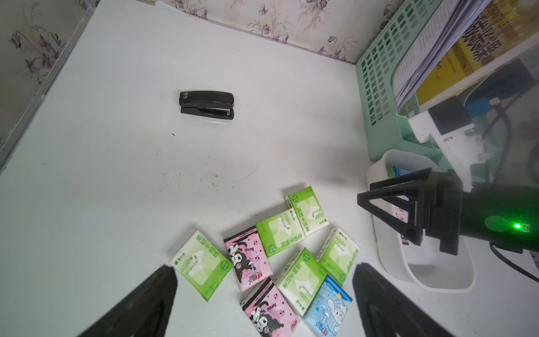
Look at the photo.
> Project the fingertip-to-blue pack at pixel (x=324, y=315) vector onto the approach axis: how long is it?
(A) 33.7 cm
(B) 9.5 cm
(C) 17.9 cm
B
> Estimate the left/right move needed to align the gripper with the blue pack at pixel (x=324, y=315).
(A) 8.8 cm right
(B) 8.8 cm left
A
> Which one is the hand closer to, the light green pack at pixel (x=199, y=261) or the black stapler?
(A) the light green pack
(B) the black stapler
A
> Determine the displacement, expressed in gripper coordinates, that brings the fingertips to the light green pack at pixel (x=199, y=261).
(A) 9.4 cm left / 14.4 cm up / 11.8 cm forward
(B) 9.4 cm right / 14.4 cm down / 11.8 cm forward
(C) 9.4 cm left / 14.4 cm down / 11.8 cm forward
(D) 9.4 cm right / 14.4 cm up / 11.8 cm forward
C
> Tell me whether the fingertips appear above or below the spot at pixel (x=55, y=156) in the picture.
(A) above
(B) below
B
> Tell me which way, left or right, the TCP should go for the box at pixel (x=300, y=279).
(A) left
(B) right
B
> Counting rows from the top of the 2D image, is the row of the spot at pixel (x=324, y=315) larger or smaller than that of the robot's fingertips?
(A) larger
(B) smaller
A
